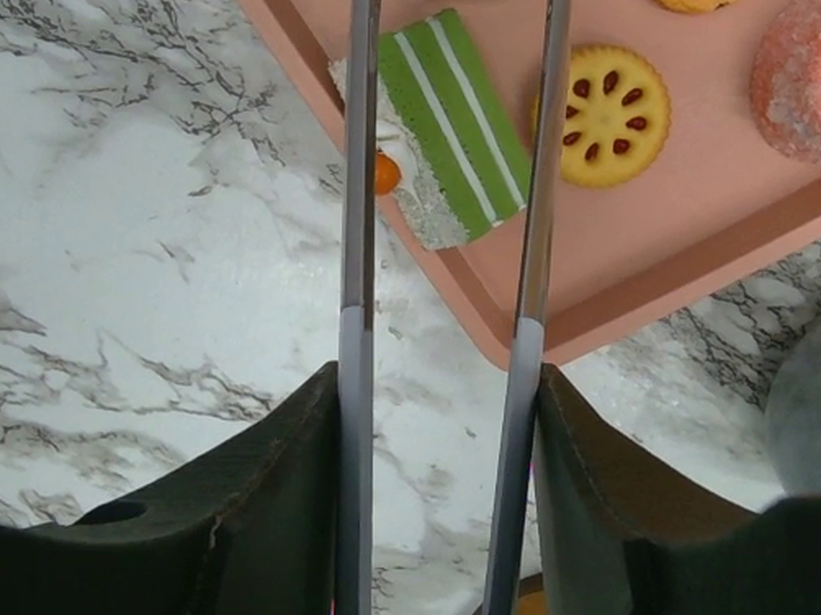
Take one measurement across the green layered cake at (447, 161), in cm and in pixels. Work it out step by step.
Real size ≈ 6.3 cm
Opposite edges: (387, 35), (483, 234)
Size in pixels = √((483 − 387)² + (234 − 35)²) = 221 px
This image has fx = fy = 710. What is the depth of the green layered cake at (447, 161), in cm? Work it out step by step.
Distance from the camera = focal length × real size ÷ size in pixels = 710 × 6.3 ÷ 221 = 20.2 cm
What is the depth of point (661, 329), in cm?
28.2
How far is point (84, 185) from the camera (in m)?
0.265
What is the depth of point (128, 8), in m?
0.246
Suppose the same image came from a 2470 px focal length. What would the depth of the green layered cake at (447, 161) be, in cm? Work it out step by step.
Distance from the camera = focal length × real size ÷ size in pixels = 2470 × 6.3 ÷ 221 = 70.4 cm
